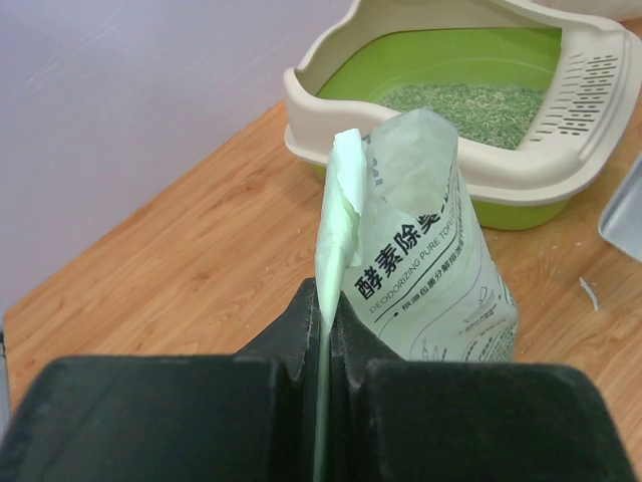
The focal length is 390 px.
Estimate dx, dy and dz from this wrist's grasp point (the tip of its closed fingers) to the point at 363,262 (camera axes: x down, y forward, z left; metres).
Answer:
(-0.011, 0.009, -0.015)

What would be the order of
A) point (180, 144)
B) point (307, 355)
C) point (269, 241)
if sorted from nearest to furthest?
point (307, 355) → point (269, 241) → point (180, 144)

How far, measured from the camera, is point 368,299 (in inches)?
6.55

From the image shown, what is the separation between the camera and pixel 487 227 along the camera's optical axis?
0.424 metres

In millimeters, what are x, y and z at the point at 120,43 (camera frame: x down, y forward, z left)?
(-282, 543, 290)

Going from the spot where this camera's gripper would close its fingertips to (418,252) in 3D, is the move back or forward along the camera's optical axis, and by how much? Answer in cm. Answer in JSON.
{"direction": "forward", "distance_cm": 2.6}

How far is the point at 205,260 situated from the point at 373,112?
311 mm

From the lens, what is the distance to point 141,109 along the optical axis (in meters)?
0.602

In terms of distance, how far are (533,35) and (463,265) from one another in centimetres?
42.4

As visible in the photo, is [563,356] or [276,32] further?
[276,32]

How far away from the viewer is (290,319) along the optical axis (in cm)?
10.4

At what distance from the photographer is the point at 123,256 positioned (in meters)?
0.609

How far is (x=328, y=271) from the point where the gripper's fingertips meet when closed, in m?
0.033

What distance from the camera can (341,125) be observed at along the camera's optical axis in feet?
1.322

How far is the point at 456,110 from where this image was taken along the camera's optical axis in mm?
532

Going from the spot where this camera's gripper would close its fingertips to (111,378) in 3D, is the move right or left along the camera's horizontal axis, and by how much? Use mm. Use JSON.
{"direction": "left", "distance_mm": 17}

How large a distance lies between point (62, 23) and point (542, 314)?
0.652m

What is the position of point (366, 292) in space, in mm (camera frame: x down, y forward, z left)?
(20, 165, -16)

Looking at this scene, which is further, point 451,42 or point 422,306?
point 451,42

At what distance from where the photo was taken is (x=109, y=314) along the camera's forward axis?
54.3 centimetres

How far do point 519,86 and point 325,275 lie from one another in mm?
525

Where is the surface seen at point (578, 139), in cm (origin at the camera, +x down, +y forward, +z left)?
(-9.2, 33.9, -22.0)

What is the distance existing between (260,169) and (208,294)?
22.6cm

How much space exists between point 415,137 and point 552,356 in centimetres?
24.1

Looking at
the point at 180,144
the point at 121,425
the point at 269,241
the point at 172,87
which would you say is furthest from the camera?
the point at 180,144

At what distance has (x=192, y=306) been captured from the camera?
1.643ft

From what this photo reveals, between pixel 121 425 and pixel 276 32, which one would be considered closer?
pixel 121 425
